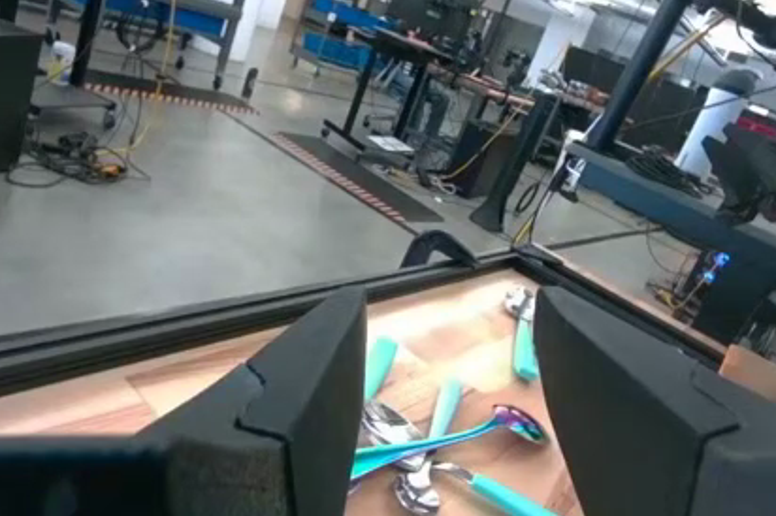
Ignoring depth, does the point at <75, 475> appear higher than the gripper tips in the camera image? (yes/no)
No.

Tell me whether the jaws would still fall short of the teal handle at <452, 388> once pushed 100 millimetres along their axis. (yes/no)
Yes.

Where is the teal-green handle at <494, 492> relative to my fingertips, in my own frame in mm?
Right 48 millimetres, then down 233 millimetres, then forward 191 millimetres.

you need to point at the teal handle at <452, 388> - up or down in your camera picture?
Down.

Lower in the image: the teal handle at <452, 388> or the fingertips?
The teal handle at <452, 388>.

